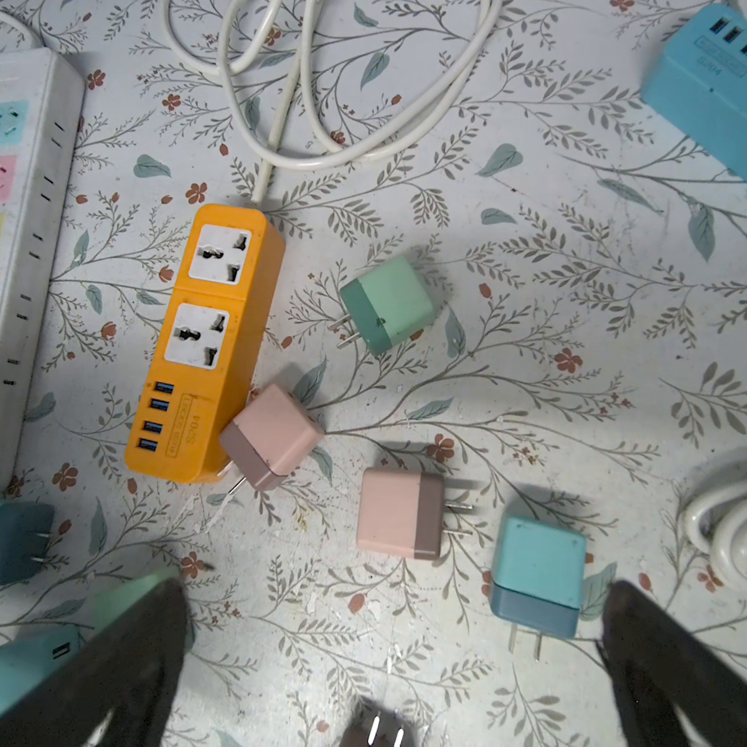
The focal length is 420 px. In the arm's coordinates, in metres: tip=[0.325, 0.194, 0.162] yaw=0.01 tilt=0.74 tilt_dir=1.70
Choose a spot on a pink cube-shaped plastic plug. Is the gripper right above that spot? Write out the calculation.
Pink cube-shaped plastic plug: pixel (401, 520)
Going straight down, the gripper lands at: (428, 542)
Error right in the picture ~ -0.014 m
Error up in the picture ~ 0.009 m
Picture right, in the arm's axes = (cos(yaw), sin(yaw)) = (cos(0.01), sin(0.01)) = (1.000, 0.010)
Picture up, in the arm's axes = (-sin(yaw), cos(yaw)) = (-0.010, 1.000)
Move = error right * picture right + error up * picture up = -0.014 * (1.000, 0.010) + 0.009 * (-0.010, 1.000) = (-0.014, 0.009) m
Goal = tip + move = (0.325, 0.194) + (-0.014, 0.009) = (0.311, 0.203) m
Distance to move = sqrt((-0.014)**2 + 0.009**2) = 0.017 m
Lined up (within 0.02 m)? 0.017 < 0.02, so yes
